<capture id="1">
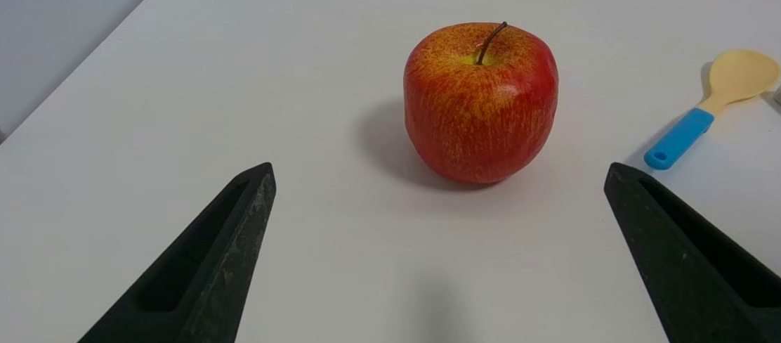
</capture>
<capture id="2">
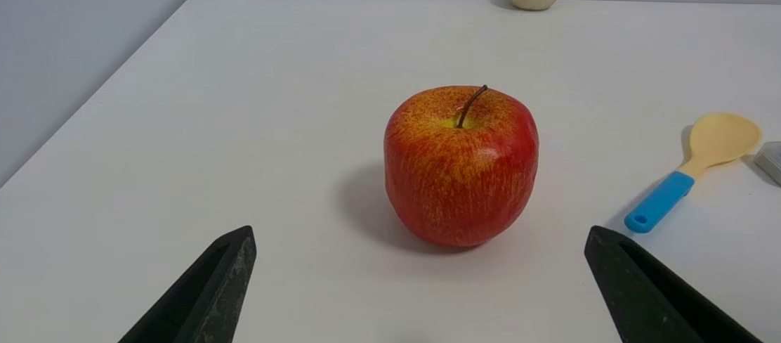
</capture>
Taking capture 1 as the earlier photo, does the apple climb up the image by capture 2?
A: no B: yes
A
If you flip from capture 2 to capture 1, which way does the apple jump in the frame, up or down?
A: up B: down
A
